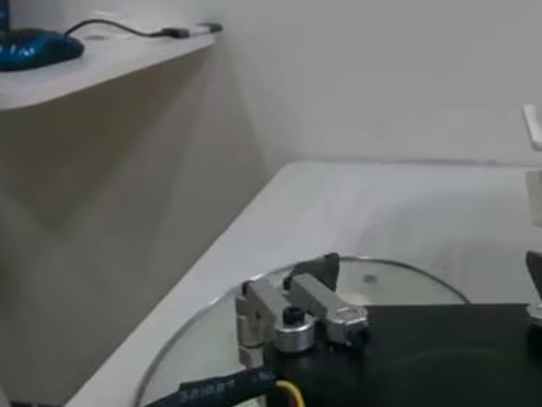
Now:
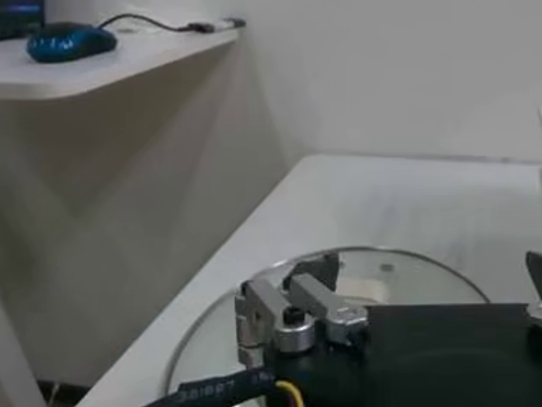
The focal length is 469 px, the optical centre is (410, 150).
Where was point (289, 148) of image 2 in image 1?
[270, 155]
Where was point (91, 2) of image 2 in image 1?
[59, 8]
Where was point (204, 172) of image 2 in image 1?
[183, 183]
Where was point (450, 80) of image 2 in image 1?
[433, 82]
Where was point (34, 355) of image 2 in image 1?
[9, 376]
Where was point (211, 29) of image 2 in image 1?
[185, 34]
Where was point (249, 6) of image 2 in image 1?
[223, 9]
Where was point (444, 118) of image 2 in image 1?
[429, 122]
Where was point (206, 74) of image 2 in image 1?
[183, 81]
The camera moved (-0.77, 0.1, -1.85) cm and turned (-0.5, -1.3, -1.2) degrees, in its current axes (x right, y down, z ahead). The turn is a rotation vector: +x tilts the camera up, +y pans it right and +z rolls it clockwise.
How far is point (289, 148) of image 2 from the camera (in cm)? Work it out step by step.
Same point in image 1: (270, 155)
Lens distortion: small
Without the rotation = (270, 155) rotated by (0.5, 1.3, 1.2) degrees = (281, 148)
Parallax in x = 281 - 289 = -8 px, too small to triangulate
Depth ~ 79.1 cm
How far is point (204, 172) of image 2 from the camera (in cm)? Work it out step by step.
Same point in image 1: (183, 183)
Lens distortion: small
Without the rotation = (183, 183) rotated by (0.5, 1.3, 1.2) degrees = (196, 174)
Parallax in x = 196 - 204 = -8 px, too small to triangulate
Depth ~ 83.7 cm
